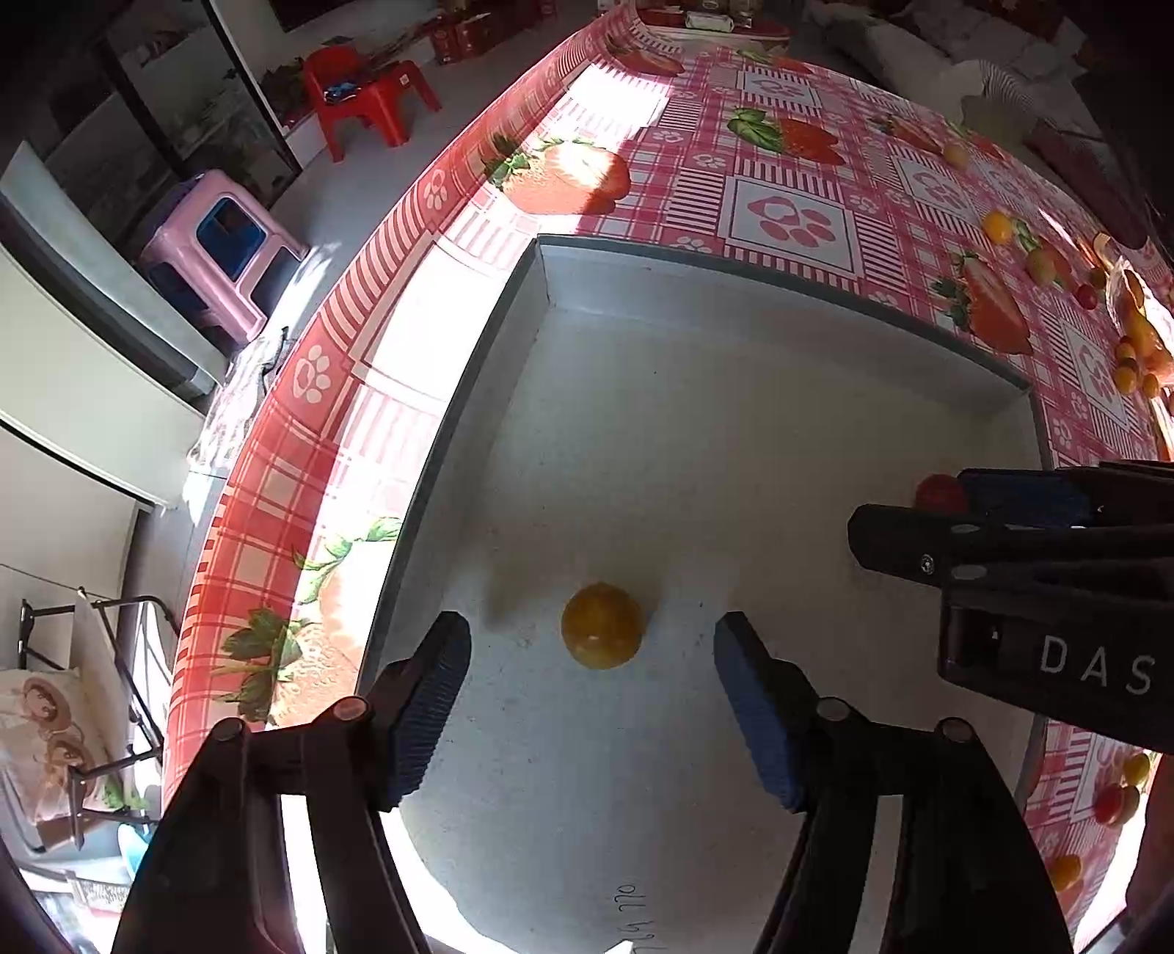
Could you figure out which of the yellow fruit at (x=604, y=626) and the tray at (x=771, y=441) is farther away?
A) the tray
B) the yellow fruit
A)
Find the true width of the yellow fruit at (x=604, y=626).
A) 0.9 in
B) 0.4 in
A)
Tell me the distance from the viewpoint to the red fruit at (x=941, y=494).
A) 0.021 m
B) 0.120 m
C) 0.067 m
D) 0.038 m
B)
